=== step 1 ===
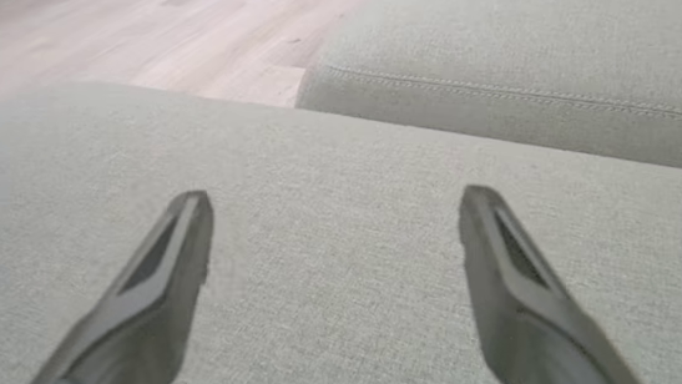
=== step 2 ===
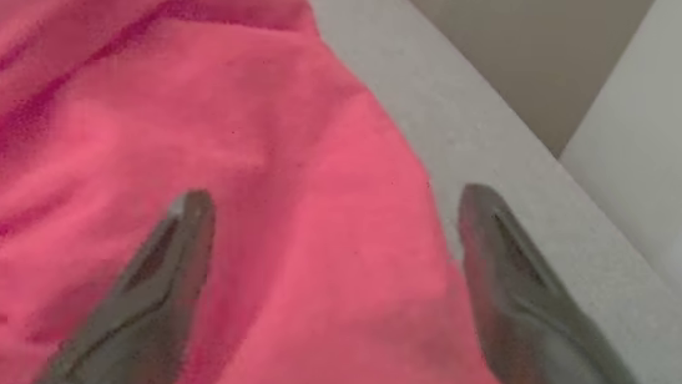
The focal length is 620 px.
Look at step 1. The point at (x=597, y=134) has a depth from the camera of 0.543 m.
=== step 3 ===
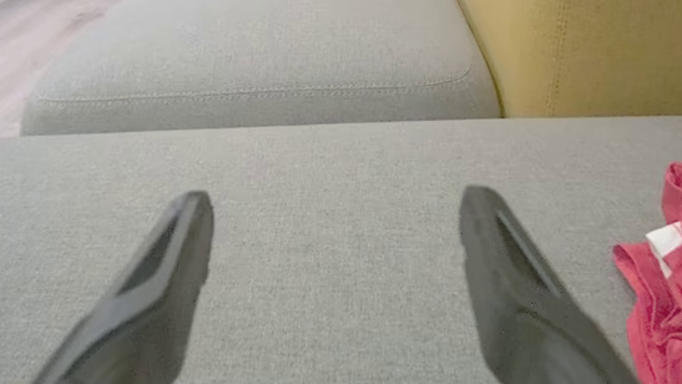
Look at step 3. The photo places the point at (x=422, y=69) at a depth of 0.682 m.
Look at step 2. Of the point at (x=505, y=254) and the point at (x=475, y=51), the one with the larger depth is the point at (x=475, y=51).
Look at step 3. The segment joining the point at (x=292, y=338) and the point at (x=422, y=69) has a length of 0.453 m.
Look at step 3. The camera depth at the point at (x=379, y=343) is 0.291 m.
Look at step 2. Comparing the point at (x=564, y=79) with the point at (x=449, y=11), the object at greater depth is the point at (x=564, y=79).
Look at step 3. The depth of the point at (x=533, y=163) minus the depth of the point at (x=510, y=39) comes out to -0.247 m.
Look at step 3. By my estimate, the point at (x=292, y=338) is 0.296 m from the camera.
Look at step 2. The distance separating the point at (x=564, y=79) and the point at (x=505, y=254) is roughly 0.515 m.
